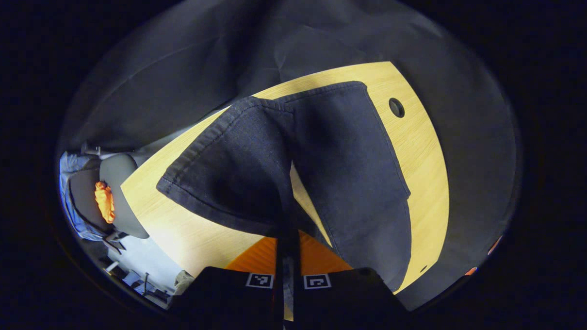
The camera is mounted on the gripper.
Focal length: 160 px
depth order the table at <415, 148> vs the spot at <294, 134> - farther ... table at <415, 148>
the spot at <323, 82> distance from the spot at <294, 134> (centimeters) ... 16.3
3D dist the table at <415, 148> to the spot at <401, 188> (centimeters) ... 15.5
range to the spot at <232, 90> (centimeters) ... 73.0
